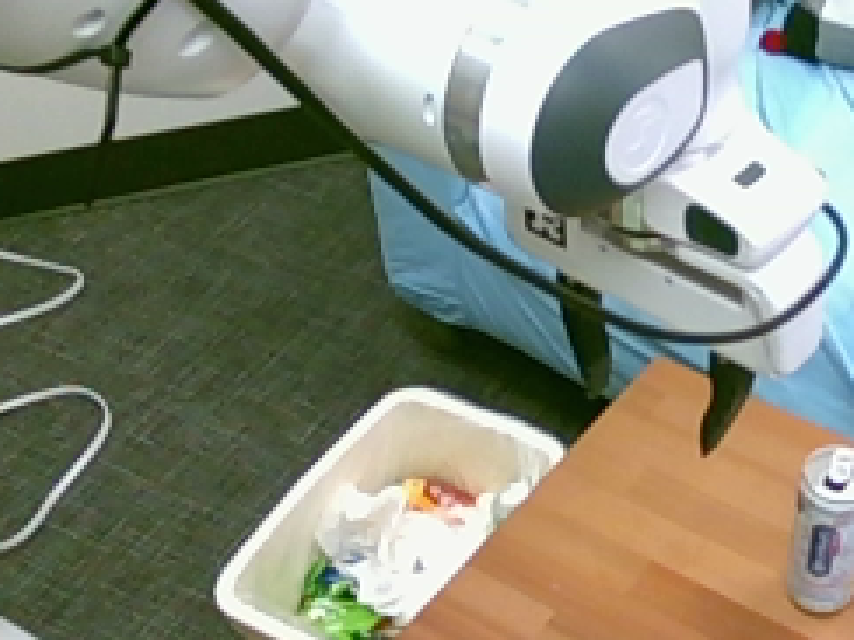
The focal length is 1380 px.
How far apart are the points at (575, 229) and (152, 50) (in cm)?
41.3
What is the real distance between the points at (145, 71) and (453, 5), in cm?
23.4
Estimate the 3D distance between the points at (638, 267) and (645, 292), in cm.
1.5
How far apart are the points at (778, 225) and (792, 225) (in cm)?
1.0
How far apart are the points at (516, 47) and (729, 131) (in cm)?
14.8
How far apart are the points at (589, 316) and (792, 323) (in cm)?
15.8
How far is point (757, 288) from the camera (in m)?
0.695
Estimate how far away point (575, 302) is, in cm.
81.9
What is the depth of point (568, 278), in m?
0.809
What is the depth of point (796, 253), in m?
0.693
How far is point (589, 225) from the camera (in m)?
0.760
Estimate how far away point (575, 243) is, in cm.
77.4
